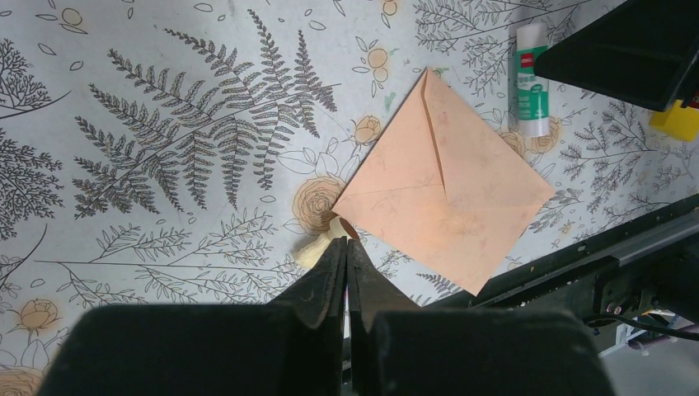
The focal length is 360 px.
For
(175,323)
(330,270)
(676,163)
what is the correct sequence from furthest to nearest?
(676,163), (330,270), (175,323)

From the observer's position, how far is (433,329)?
0.032 metres

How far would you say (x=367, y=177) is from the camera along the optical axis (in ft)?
0.782

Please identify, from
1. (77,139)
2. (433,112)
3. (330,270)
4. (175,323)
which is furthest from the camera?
(433,112)

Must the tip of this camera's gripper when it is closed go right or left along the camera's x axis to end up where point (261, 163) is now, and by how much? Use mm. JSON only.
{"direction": "left", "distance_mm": 52}

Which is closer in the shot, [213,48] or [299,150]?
[213,48]

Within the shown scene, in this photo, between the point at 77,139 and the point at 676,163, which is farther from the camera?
the point at 676,163

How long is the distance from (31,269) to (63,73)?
107 millimetres

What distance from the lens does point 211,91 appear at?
193mm

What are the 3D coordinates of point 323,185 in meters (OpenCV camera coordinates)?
(-0.018, -0.011, 0.232)

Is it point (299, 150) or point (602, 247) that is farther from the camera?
point (602, 247)

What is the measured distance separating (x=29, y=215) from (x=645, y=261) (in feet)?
1.691

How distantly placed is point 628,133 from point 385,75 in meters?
0.244

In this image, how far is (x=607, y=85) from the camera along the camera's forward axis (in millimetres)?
199

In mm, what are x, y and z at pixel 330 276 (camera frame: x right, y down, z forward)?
(-6, 21, 99)

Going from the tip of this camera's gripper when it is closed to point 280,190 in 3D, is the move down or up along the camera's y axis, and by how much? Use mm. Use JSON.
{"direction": "up", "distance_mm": 26}

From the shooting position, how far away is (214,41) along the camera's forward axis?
186mm

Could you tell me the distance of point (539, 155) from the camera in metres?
0.286

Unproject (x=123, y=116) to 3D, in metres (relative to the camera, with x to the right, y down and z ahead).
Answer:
(-0.119, -0.044, 0.183)

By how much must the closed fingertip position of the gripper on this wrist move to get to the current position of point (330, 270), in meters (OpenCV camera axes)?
(-0.004, 0.002, -0.044)

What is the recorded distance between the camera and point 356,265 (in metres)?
0.110

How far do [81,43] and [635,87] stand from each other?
0.285m

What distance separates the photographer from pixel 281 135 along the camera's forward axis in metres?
0.213

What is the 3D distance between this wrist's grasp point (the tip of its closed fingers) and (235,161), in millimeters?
99

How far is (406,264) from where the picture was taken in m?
0.275

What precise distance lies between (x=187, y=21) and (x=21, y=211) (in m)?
0.130

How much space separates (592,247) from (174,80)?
0.397 meters
